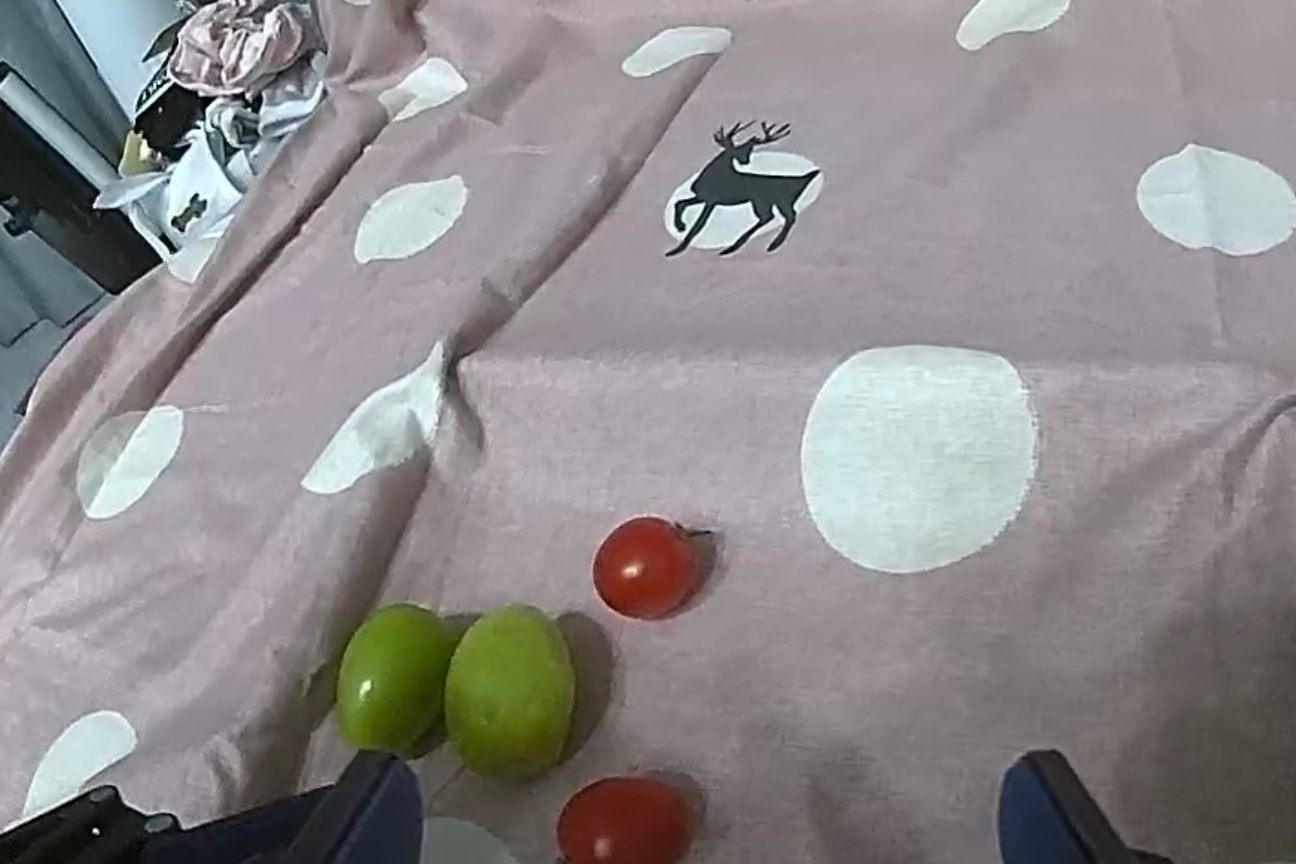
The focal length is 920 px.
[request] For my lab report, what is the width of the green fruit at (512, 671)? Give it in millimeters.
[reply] The width across the green fruit at (512, 671) works out to 34 millimeters.
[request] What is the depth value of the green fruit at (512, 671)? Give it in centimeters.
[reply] Relative to the camera, the green fruit at (512, 671) sits at a depth of 23 centimeters.
